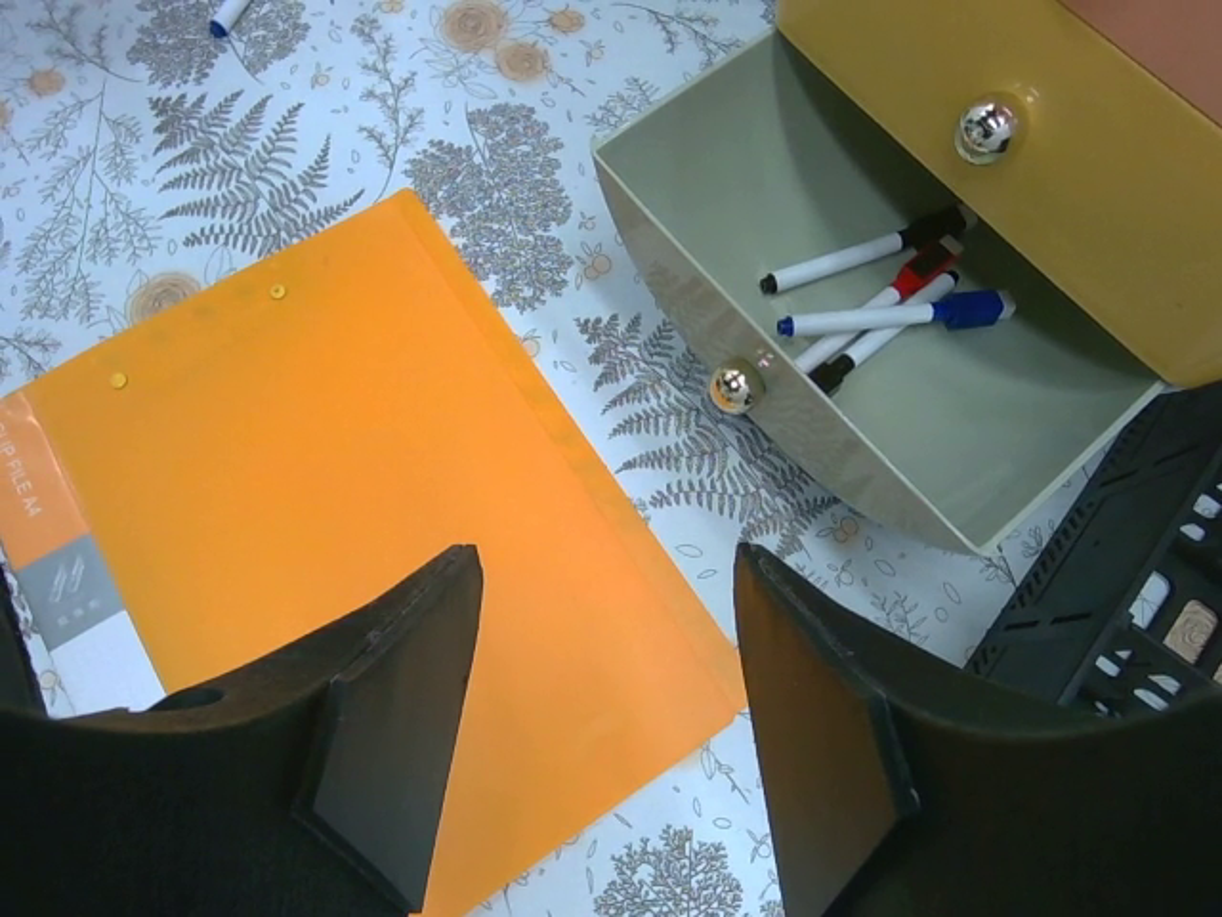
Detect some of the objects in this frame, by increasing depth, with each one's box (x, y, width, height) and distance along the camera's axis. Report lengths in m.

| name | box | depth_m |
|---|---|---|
| yellow drawer cabinet | [779, 0, 443, 386] | 0.235 |
| black plastic basket | [968, 384, 254, 332] | 0.250 |
| orange file folder | [0, 193, 745, 724] | 0.352 |
| black whiteboard marker | [760, 204, 218, 90] | 0.360 |

